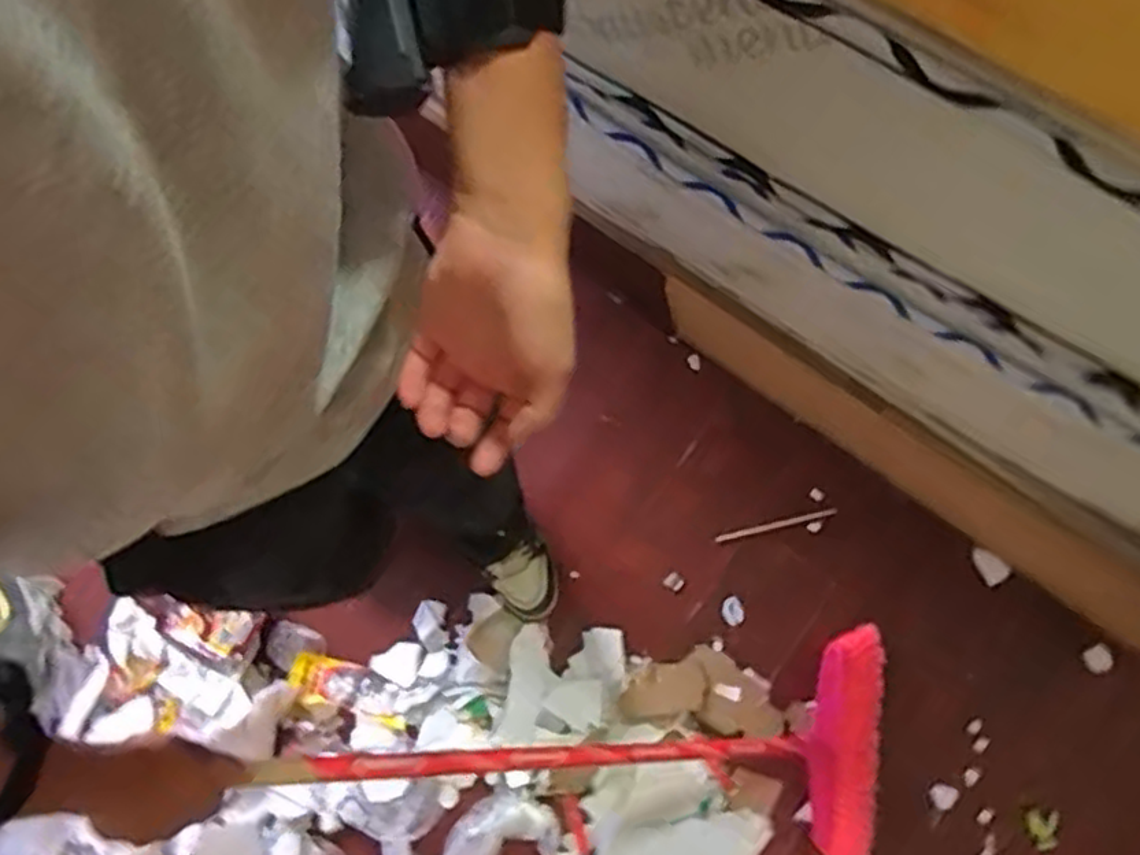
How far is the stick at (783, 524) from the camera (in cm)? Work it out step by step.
Endpoints: (714, 540), (837, 512)
Real size ≈ 19.8 cm
Size in pixels = √((837 - 714)² + (540 - 512)²) = 126 px
Focal length ≈ 850 px
Distance = focal length · real size / size in pixels = 850 · 19.8 / 126 = 133.6 cm
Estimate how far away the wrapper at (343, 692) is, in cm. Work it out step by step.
Endpoints: (286, 679), (402, 715)
Real size ≈ 18.4 cm
Size in pixels = √((402 - 286)² + (715 - 679)²) = 121 px
Distance = focal length · real size / size in pixels = 850 · 18.4 / 121 = 129.3 cm
